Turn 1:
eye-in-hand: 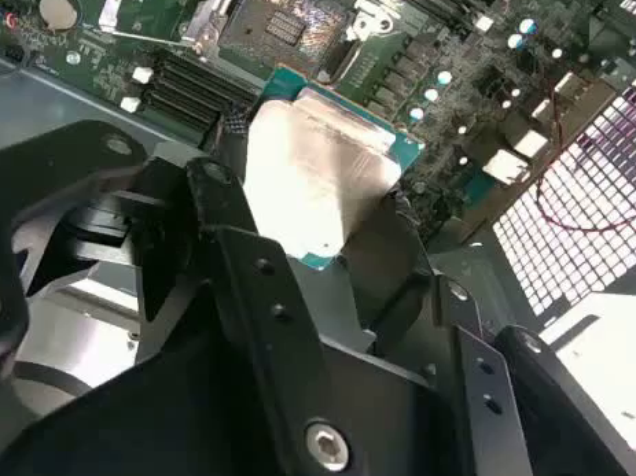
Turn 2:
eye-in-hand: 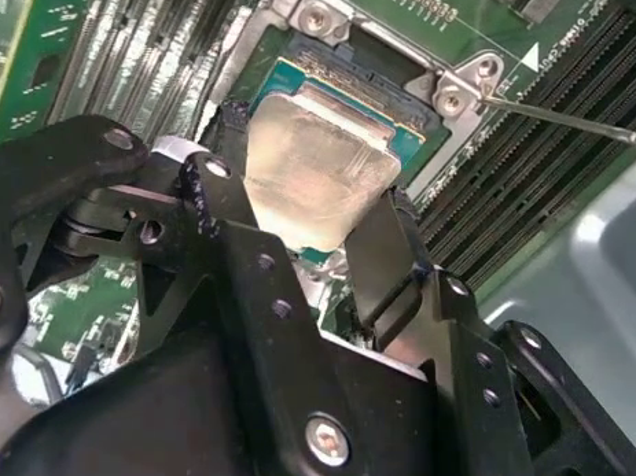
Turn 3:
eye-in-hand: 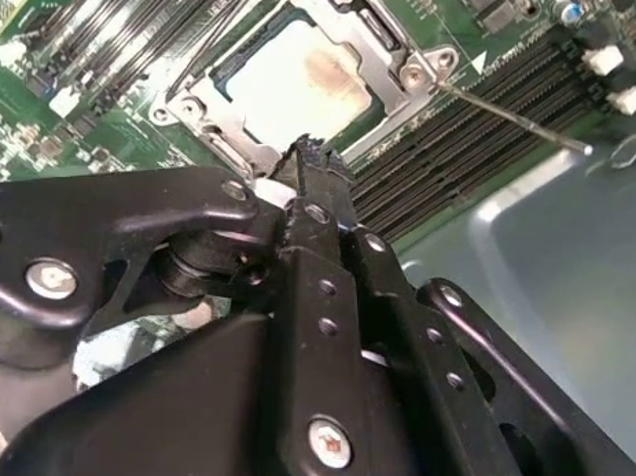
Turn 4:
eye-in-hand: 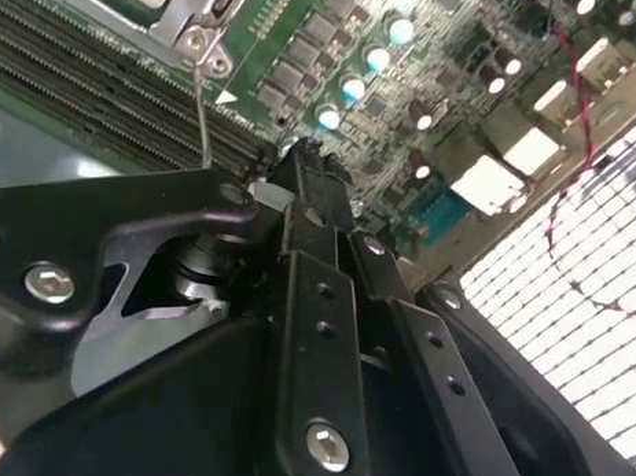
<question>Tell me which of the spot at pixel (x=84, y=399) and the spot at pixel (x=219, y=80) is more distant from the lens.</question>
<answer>The spot at pixel (x=219, y=80).</answer>
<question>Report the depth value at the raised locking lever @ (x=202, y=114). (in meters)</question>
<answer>About 0.204 metres.</answer>
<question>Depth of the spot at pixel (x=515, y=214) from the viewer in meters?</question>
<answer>About 0.206 metres.</answer>
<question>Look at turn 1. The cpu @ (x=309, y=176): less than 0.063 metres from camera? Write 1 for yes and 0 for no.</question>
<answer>0</answer>
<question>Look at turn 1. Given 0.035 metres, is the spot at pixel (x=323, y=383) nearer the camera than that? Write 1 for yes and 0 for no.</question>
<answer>0</answer>
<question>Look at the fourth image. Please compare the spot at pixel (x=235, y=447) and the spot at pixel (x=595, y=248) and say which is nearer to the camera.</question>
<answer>The spot at pixel (x=235, y=447).</answer>
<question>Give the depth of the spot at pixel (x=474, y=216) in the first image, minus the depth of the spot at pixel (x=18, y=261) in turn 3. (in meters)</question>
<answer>0.288 metres.</answer>
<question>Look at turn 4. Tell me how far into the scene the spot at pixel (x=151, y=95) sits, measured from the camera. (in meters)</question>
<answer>About 0.201 metres.</answer>
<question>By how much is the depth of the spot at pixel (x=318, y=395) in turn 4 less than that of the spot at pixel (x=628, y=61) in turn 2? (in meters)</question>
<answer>0.088 metres.</answer>
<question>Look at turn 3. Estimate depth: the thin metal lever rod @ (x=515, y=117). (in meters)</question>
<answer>About 0.212 metres.</answer>
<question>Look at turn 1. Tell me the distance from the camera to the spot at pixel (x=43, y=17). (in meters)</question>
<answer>About 0.277 metres.</answer>
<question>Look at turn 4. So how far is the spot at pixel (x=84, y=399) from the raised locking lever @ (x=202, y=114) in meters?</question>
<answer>About 0.158 metres.</answer>
